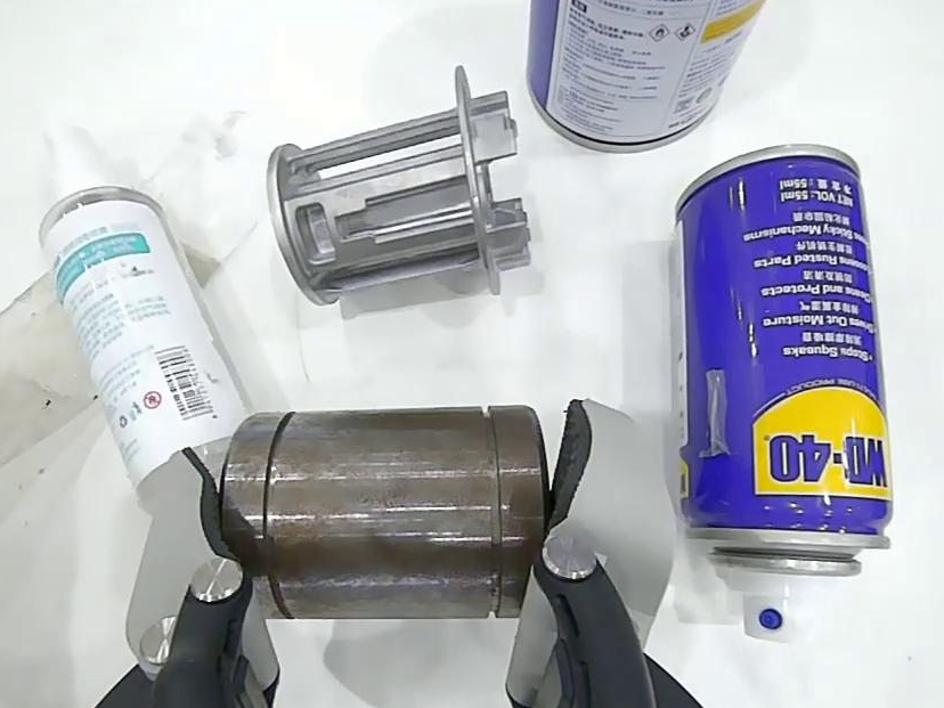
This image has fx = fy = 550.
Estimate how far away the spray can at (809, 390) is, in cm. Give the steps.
True size: about 4.3 cm
Edges: (678, 396), (882, 388)
Apparent size = sqrt((882 - 678)^2 + (396 - 388)^2) = 204 px
Distance from the camera = focal length * true size / apparent size = 550 * 4.3 / 204 = 11.6 cm
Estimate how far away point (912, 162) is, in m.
0.161
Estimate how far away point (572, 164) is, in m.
0.177
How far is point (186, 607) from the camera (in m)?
0.084
